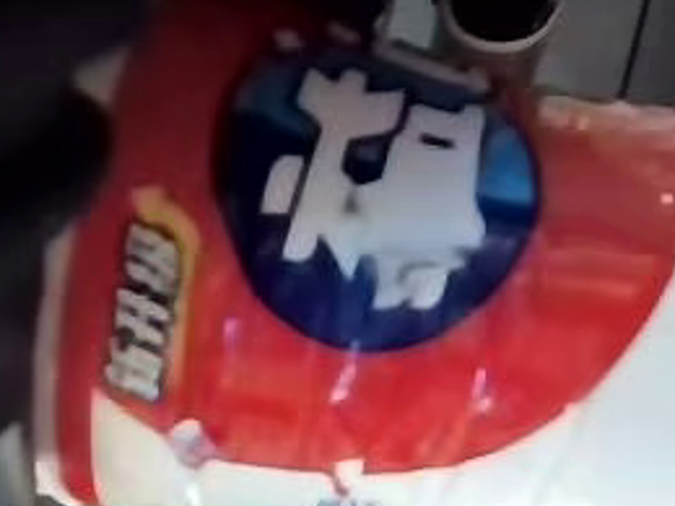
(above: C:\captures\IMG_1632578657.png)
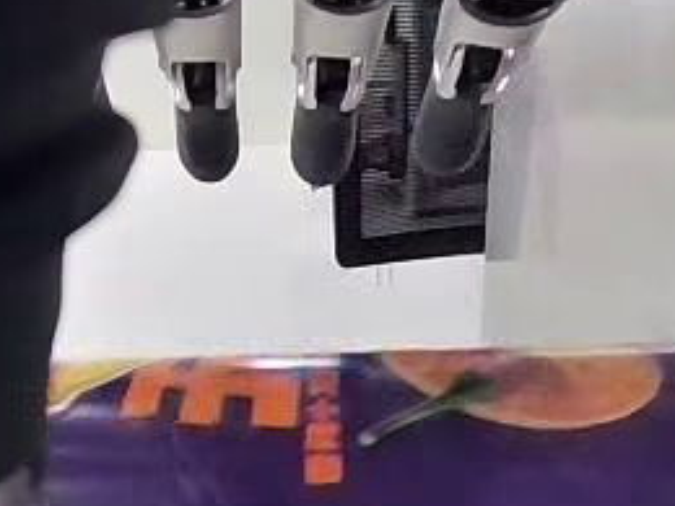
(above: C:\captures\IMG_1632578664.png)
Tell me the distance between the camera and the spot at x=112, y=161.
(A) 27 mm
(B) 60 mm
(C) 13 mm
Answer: B
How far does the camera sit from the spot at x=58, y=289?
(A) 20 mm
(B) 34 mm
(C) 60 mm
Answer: C
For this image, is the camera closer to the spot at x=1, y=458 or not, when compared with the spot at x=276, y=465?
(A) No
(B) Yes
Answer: B
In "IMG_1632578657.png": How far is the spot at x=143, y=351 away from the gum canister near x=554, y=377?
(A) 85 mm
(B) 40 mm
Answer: B
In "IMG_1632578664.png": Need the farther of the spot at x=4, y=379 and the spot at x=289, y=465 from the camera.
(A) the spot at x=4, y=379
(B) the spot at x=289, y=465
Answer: B
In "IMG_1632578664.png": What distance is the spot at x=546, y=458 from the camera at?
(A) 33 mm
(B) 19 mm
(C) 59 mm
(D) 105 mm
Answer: D
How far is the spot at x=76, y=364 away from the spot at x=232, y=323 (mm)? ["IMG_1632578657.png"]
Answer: 17 mm
